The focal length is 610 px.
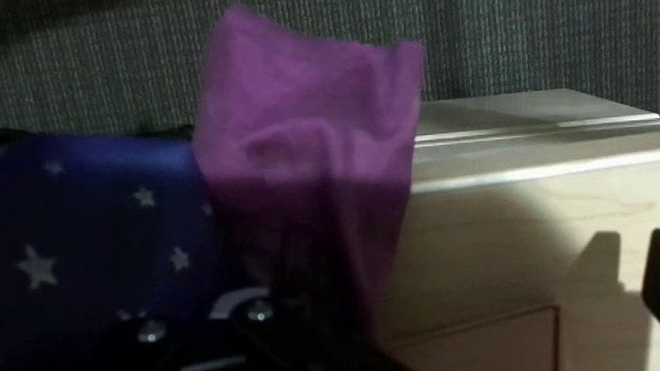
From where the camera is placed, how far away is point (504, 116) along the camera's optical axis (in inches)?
26.13

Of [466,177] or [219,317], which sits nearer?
[219,317]

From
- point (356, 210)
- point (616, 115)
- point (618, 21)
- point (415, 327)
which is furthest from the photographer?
point (618, 21)

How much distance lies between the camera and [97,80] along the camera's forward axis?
924 mm

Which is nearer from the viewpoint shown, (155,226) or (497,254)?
(155,226)

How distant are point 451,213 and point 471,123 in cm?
48.5

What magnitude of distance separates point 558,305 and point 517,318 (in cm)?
1.3

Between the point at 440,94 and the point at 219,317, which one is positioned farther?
the point at 440,94

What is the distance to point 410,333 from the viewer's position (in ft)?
0.59

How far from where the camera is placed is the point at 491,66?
89.9 cm

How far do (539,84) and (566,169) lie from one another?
2.604 feet

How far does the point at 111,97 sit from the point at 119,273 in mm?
865

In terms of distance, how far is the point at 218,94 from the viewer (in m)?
0.17

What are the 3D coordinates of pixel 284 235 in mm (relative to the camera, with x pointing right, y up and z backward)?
(-11, -13, -156)

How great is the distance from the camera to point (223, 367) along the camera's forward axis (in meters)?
0.11

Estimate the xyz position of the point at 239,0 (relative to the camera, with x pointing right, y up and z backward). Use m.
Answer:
(-0.128, 0.263, -0.883)

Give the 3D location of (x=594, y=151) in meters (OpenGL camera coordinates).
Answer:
(0.076, 0.010, -0.172)

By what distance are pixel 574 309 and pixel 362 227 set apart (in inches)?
2.87

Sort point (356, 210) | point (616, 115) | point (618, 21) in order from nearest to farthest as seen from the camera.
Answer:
point (356, 210) → point (616, 115) → point (618, 21)

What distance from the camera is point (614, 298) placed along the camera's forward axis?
17.7 cm

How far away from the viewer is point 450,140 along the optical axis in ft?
1.82

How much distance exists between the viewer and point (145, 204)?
0.13 m
